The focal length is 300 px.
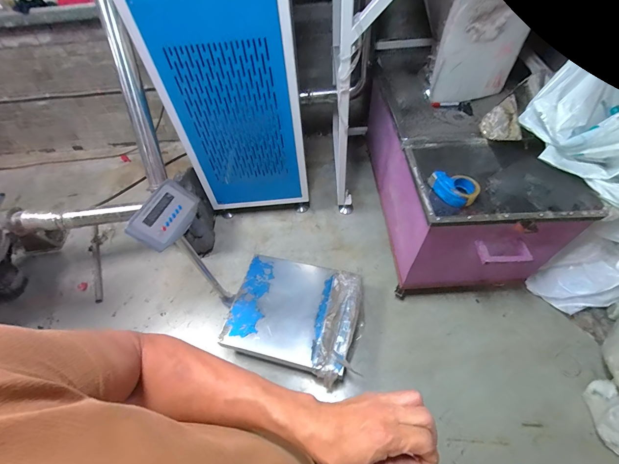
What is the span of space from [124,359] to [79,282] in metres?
1.957

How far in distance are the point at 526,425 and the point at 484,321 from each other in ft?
1.443

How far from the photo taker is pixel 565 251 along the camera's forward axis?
54.91 inches

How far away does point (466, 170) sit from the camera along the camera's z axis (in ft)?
4.434

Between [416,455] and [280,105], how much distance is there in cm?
143.7

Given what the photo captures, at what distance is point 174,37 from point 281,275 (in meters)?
1.149

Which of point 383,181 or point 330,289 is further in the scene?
point 383,181

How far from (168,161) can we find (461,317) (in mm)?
2437

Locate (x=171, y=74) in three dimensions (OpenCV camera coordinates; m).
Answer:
(-0.629, -0.718, 1.371)

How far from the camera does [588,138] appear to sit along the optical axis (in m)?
1.068

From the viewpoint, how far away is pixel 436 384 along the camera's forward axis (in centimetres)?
137.2

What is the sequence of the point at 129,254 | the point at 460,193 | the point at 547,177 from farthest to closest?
the point at 129,254 → the point at 547,177 → the point at 460,193

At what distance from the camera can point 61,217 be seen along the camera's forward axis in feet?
5.348

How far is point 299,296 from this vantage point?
59.51 inches

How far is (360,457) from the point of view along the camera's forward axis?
0.308m

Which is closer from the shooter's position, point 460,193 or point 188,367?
point 188,367

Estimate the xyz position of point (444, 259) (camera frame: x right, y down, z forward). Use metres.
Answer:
(0.576, 0.117, 1.289)

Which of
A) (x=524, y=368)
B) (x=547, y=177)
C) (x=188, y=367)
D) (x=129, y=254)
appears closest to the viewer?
(x=188, y=367)

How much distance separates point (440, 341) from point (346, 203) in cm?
95.3

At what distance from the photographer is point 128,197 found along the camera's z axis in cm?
236.4

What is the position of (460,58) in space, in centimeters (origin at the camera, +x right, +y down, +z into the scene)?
(66.1, -76.2, 132.1)

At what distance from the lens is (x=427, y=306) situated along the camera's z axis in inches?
62.06

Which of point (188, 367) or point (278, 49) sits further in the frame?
point (278, 49)
